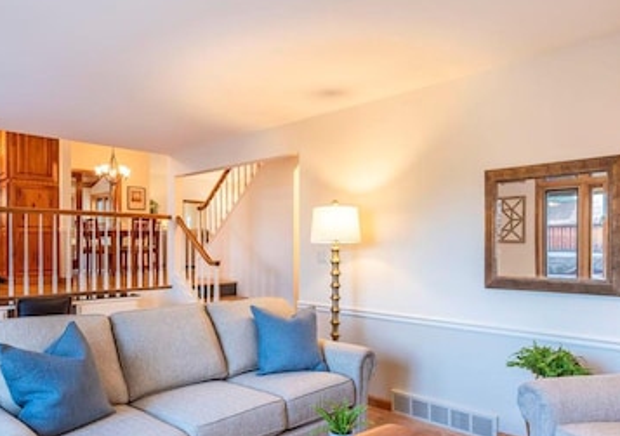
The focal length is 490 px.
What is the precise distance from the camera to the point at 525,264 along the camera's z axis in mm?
3107

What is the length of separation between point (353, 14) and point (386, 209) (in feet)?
5.40

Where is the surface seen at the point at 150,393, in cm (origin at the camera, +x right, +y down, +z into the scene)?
(-87, 96, 252)

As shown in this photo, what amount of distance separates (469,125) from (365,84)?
0.78 meters

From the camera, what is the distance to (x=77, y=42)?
2809mm

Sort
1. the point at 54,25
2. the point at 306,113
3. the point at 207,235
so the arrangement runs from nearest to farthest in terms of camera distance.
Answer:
1. the point at 54,25
2. the point at 306,113
3. the point at 207,235

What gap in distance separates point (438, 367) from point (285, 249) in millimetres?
2948

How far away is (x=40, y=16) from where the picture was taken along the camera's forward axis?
2.50 meters

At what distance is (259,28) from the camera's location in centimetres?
270

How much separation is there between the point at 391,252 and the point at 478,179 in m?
0.85

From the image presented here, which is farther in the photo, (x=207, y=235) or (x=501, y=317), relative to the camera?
(x=207, y=235)

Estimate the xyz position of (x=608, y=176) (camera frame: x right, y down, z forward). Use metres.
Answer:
(1.65, -0.21, 2.86)

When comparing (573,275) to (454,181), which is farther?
(454,181)

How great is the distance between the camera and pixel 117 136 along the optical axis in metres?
5.03

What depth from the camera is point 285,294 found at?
5.98 m

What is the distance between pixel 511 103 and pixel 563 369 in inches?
65.8

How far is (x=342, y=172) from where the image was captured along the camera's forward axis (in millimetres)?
4178

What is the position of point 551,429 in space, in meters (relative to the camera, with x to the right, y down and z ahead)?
(1.06, 0.94, 2.12)

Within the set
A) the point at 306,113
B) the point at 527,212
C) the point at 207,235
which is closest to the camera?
the point at 527,212

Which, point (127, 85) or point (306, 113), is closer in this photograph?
point (127, 85)

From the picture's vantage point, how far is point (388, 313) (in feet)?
12.5

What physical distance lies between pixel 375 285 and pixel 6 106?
332cm

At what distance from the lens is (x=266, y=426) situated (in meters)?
2.37
